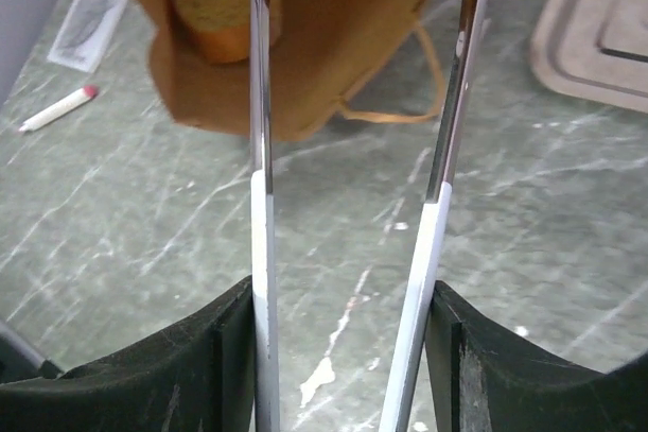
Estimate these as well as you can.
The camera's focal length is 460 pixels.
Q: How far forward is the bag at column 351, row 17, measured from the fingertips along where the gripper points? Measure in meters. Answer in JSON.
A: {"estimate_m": 0.286}
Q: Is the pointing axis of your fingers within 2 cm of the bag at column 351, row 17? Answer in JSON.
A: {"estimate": false}
